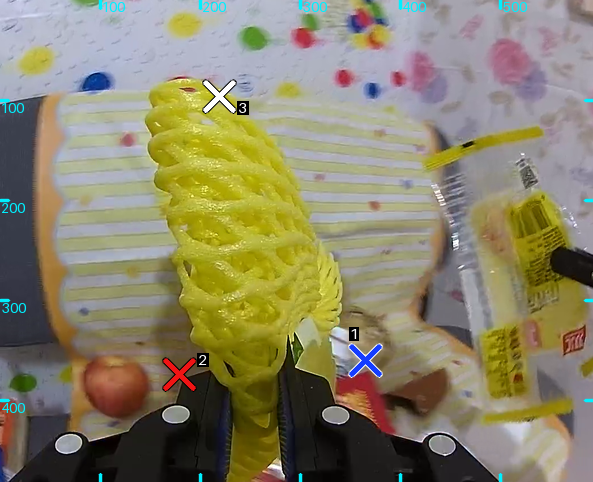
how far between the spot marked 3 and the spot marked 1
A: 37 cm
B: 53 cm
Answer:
A
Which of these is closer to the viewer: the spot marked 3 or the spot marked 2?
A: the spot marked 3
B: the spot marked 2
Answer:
A
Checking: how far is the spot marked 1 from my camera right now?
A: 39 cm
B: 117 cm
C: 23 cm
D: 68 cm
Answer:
A
